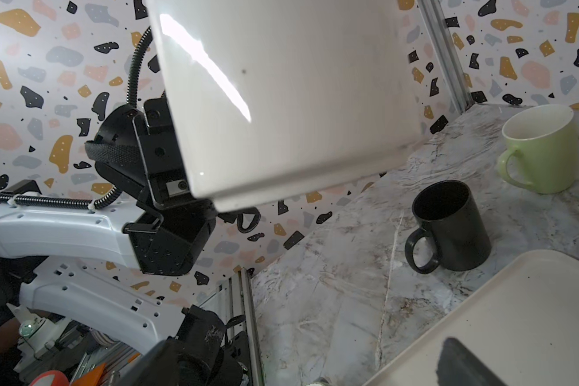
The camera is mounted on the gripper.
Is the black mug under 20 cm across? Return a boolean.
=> true
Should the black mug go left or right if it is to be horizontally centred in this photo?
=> left
